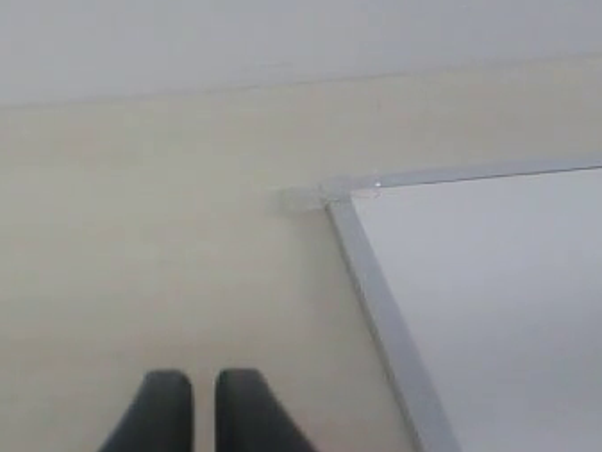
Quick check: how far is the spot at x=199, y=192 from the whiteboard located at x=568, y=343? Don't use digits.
nine inches
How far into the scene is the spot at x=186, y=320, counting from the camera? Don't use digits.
seventeen inches
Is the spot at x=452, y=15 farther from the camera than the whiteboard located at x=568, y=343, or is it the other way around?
the spot at x=452, y=15
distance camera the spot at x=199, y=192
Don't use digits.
twenty-one inches
